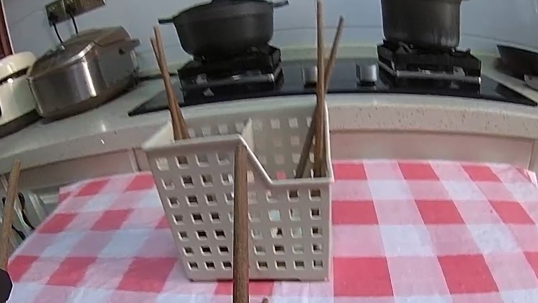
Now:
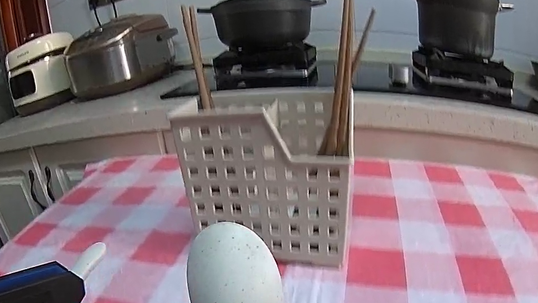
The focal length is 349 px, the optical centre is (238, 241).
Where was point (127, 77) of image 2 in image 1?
[93, 94]
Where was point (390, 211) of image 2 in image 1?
[369, 216]
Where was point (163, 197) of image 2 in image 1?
[141, 219]
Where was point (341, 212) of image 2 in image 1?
[324, 228]
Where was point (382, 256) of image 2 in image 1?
[366, 264]
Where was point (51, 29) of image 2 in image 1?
[13, 49]
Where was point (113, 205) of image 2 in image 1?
[92, 231]
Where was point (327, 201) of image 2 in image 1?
[309, 219]
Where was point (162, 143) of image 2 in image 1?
[134, 160]
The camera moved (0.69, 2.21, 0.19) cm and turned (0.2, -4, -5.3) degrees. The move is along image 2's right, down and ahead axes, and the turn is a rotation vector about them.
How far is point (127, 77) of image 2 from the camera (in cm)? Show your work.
Same point in image 1: (93, 94)
Lens distortion: too large to triangulate
Depth ~ 80.7 cm
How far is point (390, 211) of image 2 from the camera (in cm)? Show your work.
Same point in image 1: (369, 216)
Lens distortion: too large to triangulate
Depth ~ 38.3 cm
